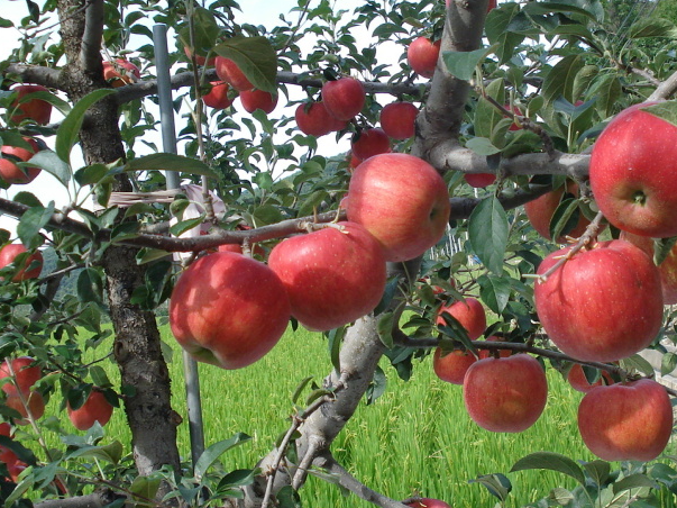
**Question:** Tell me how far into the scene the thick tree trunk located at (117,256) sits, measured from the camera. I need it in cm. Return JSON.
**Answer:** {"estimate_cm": 136.2}

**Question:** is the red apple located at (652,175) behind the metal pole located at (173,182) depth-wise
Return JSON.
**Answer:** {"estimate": false}

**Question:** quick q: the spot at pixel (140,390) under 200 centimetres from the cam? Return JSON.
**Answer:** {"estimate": true}

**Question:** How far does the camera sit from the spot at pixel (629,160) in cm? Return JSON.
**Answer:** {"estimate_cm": 65.9}

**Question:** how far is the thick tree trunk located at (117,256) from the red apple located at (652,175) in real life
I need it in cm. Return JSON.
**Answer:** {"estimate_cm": 94.6}

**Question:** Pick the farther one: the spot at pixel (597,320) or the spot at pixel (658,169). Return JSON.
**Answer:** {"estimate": "spot at pixel (597,320)"}

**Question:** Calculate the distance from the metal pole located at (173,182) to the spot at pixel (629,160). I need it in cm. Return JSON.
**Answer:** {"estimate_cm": 84.3}

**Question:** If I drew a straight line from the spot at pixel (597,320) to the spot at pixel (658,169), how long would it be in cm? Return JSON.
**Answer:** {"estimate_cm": 18.1}

